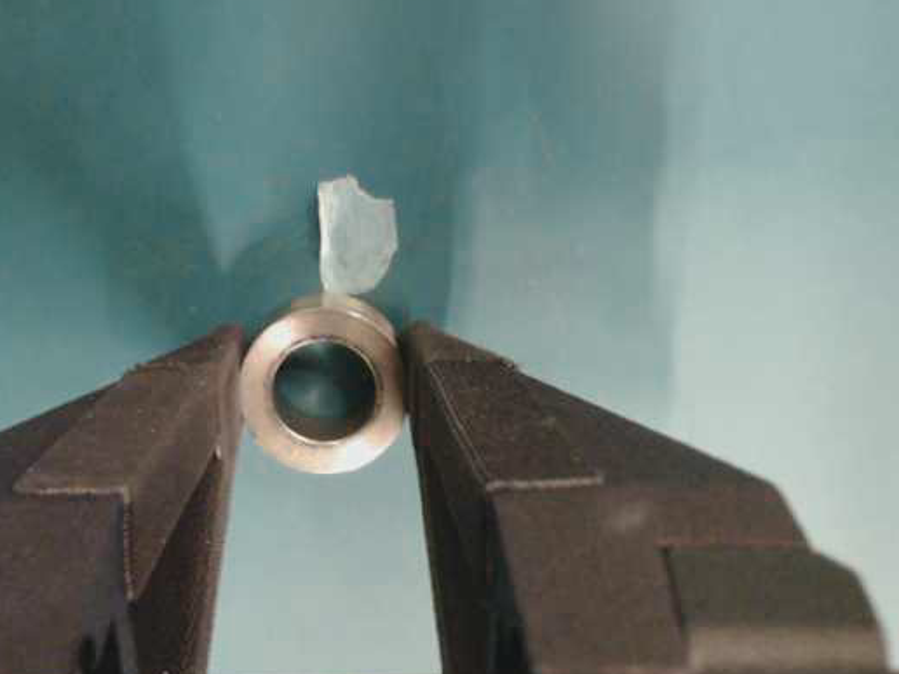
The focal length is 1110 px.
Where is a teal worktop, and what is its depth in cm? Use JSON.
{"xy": [723, 150], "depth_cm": 16.4}
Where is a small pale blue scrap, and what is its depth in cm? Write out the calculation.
Pixel: (354, 234)
Opposite edges: (356, 178), (359, 293)
Apparent span = sqrt((359 - 356)^2 + (293 - 178)^2) = 115 px
True span: about 1.7 cm
Depth = focal length * true span / apparent span = 1110 * 1.7 / 115 = 16.4 cm
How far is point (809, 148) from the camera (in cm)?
16.4
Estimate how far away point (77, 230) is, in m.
0.165
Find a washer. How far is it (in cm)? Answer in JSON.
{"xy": [324, 385], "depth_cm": 17.8}
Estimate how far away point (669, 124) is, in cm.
16.3
